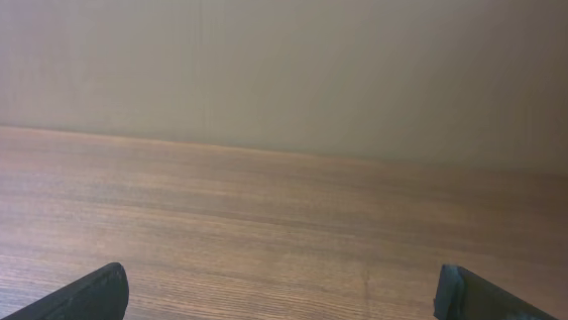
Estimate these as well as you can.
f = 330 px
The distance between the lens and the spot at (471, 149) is 61.6cm.
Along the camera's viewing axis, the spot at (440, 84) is 57.5cm out.
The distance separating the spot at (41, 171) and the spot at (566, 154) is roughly 92.2cm.
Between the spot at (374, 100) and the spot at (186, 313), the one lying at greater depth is the spot at (374, 100).
